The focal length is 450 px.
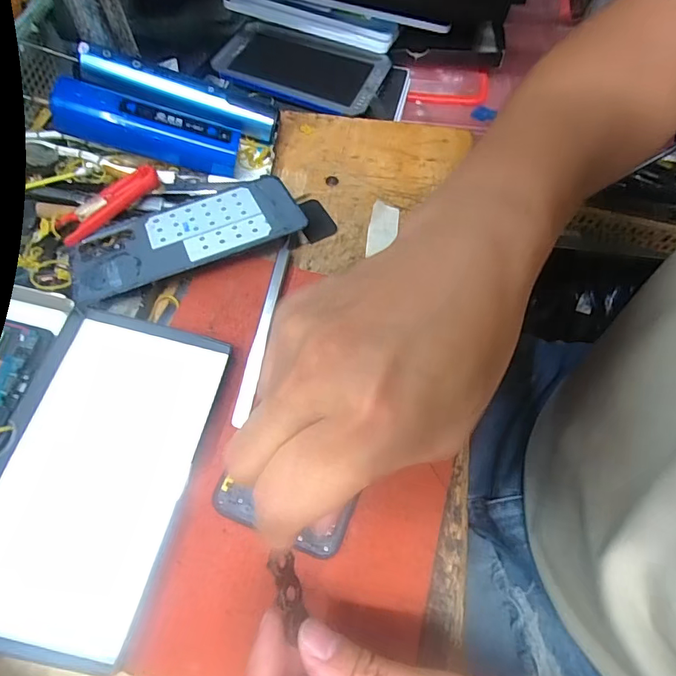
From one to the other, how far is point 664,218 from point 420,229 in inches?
19.32

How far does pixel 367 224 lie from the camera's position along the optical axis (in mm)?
360

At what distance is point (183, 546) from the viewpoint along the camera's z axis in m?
0.24

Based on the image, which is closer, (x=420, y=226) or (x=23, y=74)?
(x=420, y=226)

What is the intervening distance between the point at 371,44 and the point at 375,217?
0.731 feet

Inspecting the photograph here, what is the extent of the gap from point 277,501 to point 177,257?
213mm

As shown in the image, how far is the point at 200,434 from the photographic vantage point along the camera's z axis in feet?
0.90

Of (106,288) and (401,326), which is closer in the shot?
(401,326)

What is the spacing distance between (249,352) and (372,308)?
0.530ft

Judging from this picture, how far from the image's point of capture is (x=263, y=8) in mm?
463

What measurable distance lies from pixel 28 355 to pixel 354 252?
225 mm

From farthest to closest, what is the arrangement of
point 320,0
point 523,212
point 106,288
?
1. point 320,0
2. point 106,288
3. point 523,212

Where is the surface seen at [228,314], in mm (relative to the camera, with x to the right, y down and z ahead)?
(-77, -16, 313)

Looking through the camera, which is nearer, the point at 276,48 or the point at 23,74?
the point at 23,74

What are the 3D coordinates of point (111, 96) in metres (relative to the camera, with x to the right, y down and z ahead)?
(-0.165, -0.176, 0.328)

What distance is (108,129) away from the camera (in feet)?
1.09

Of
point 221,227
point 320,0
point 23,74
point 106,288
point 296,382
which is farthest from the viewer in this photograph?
point 320,0

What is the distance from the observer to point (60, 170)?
355 mm

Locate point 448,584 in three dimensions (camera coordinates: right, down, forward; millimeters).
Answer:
(60, 133, 242)

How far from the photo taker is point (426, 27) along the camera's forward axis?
46.4cm

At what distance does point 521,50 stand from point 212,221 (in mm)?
435

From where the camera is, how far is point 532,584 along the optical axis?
1.205ft

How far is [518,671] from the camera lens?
1.044ft
